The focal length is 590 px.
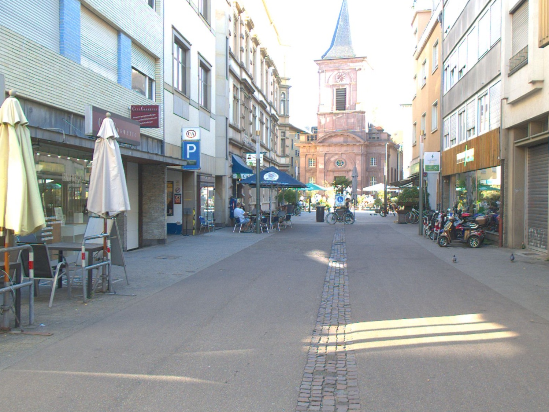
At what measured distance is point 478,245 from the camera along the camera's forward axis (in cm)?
1963

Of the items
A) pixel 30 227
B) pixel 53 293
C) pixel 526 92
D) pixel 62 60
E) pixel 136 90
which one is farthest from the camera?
pixel 136 90

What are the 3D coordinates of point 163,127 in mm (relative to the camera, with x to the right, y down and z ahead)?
(-3707, -2493, 19890)

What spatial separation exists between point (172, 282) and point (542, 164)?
12.0 meters

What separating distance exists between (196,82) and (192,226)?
5.75 meters

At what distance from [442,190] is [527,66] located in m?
15.1

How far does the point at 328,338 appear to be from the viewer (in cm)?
693

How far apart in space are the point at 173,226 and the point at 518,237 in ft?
44.2

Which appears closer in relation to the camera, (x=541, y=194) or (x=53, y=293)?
(x=53, y=293)

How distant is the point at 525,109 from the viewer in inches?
673

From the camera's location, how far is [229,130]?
30.0 m

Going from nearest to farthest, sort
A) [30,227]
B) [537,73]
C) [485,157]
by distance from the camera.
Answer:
[30,227]
[537,73]
[485,157]

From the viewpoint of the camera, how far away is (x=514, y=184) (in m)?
18.7

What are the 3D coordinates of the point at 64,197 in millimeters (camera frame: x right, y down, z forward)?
(-5980, -225, 16972)

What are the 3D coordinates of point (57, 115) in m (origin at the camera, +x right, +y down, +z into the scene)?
(-4.62, -1.84, 12.71)

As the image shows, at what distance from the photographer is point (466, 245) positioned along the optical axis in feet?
65.9

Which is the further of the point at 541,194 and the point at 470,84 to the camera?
the point at 470,84

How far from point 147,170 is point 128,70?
13.1 feet

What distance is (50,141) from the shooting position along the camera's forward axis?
10740 mm

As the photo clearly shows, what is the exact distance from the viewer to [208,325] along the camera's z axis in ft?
24.5

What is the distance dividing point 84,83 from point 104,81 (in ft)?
4.09

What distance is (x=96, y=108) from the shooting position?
569 inches

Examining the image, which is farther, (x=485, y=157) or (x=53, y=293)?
(x=485, y=157)
